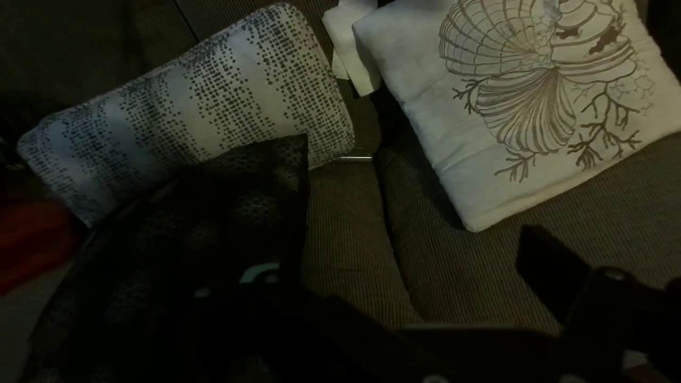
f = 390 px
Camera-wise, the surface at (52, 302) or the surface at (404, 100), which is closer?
surface at (52, 302)

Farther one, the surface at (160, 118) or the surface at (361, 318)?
surface at (160, 118)

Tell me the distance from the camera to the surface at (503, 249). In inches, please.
23.5

